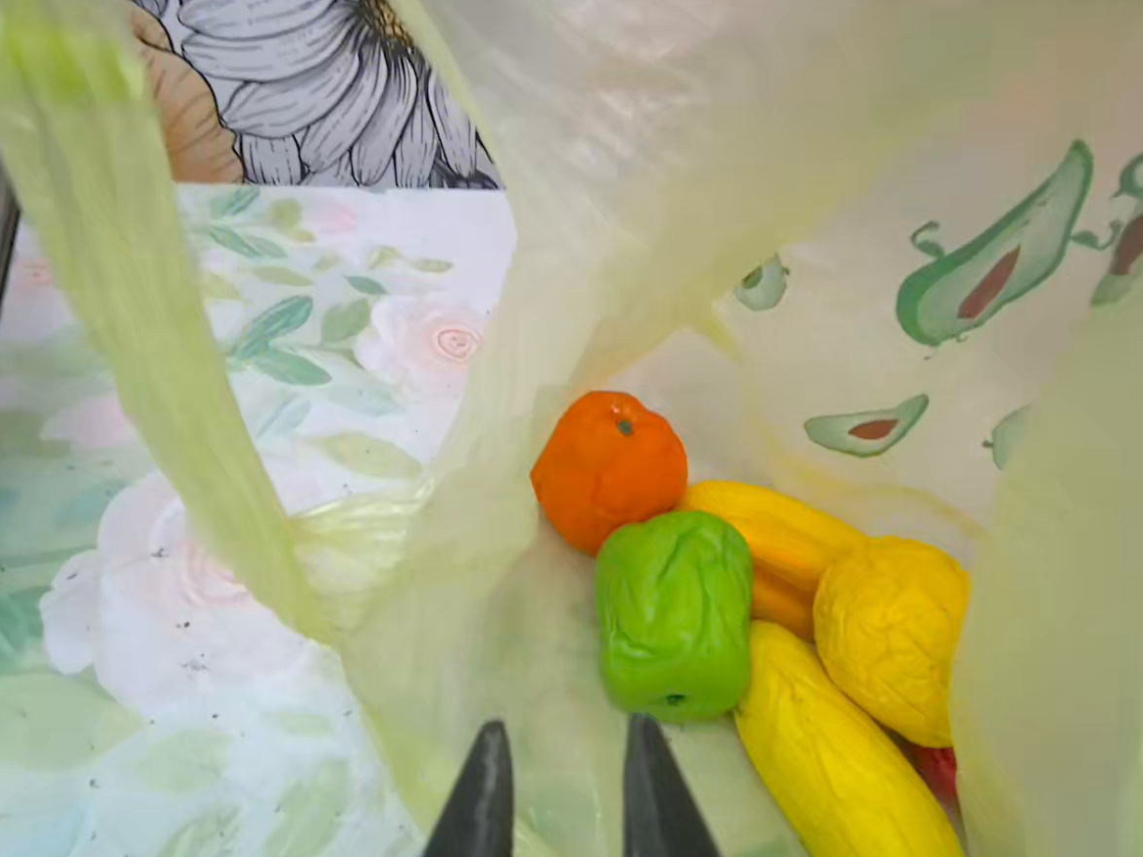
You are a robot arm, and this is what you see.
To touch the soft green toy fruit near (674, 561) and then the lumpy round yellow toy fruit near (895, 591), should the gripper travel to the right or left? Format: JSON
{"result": "right"}
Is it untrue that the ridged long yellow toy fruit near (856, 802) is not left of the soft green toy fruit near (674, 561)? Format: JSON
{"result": "no"}
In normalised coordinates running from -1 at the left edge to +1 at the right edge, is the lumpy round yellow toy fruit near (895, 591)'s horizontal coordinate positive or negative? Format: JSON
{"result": "positive"}
